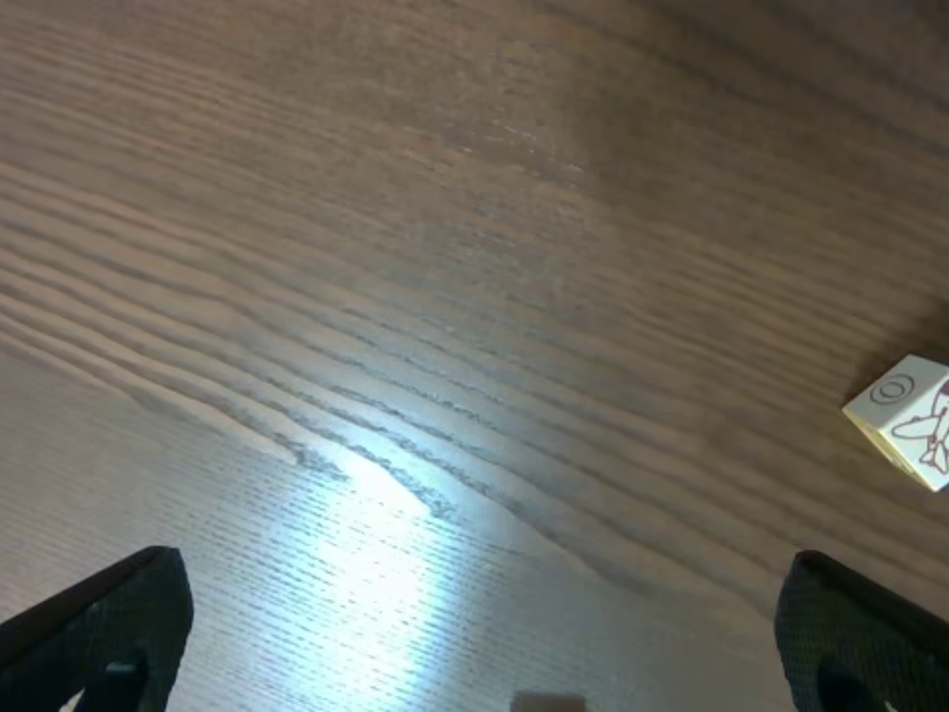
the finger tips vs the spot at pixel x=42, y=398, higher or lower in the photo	lower
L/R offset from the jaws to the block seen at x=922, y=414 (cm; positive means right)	+15
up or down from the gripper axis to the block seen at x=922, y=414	down
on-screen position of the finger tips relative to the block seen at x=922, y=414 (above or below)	below
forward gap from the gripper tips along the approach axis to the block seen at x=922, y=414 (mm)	107
